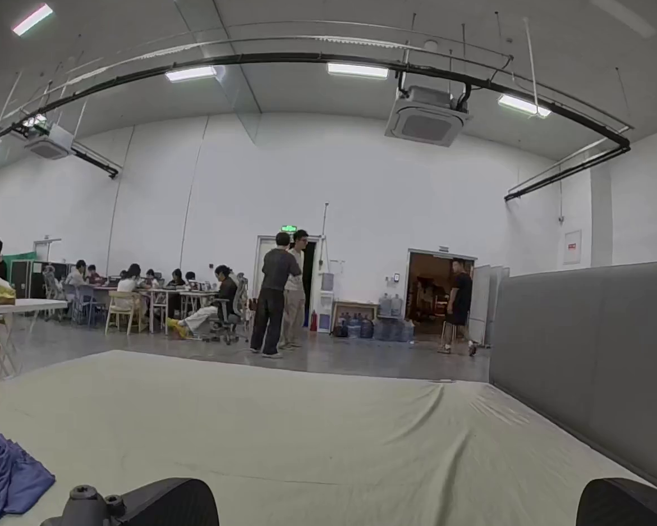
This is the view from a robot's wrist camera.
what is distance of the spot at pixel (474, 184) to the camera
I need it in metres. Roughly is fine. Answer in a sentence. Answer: It's roughly 7.2 meters from the lens.
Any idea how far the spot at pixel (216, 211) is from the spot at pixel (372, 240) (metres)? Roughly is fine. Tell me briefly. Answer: Looks like 3.8 meters.
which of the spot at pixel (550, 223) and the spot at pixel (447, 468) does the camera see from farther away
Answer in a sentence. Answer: The spot at pixel (550, 223) is more distant.
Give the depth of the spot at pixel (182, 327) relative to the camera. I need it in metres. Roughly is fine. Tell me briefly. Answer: Maybe 4.7 meters.
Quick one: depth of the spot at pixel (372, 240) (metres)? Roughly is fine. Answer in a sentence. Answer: The depth is 7.2 meters.
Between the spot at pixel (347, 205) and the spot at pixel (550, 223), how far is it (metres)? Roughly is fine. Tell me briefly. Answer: About 5.3 meters apart.
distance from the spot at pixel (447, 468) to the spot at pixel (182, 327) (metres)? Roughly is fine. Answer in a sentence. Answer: That's roughly 4.9 meters.
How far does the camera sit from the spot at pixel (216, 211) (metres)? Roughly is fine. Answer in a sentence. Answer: It's about 7.5 meters away.
